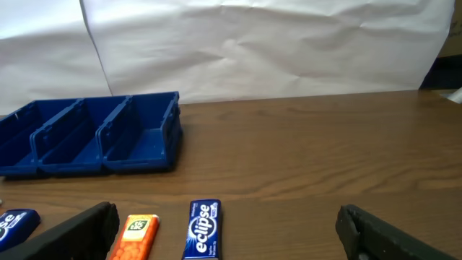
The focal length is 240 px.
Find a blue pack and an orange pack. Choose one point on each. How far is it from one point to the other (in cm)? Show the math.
Blue pack: at (203, 248), depth ≈ 24.0 cm
Orange pack: at (132, 248), depth ≈ 25.1 cm
Difference across the image ≈ 7.7 cm
Depth difference = 25.1 − 24.0 = 1.1 cm
Straight-line distance = √(difference across the image² + depth difference²) = √(7.7² + 1.1²) = 7.8 cm
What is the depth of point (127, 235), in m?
0.264
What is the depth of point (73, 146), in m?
0.420
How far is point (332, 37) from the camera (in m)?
0.530
